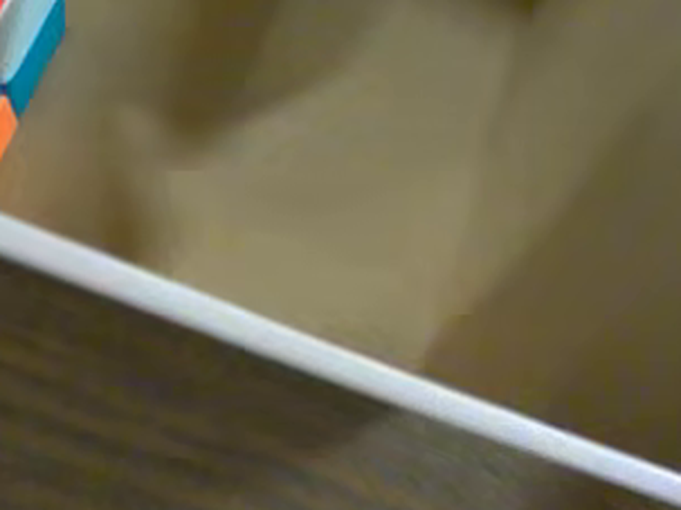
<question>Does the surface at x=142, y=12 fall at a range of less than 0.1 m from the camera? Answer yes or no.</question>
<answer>no</answer>
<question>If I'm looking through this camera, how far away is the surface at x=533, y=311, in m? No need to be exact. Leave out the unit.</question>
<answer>0.15</answer>
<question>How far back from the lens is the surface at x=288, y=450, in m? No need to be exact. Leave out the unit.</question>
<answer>0.17</answer>
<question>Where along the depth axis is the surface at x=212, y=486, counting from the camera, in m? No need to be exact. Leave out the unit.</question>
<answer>0.16</answer>
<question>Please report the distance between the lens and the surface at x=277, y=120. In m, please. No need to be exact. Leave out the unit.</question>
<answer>0.17</answer>
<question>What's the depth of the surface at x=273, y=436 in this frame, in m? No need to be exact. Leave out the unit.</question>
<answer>0.17</answer>
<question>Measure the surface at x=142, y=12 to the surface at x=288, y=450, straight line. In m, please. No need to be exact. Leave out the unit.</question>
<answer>0.11</answer>
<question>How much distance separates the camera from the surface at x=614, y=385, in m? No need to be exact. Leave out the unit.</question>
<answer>0.12</answer>
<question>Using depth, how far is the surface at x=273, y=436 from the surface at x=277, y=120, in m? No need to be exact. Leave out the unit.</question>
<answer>0.07</answer>
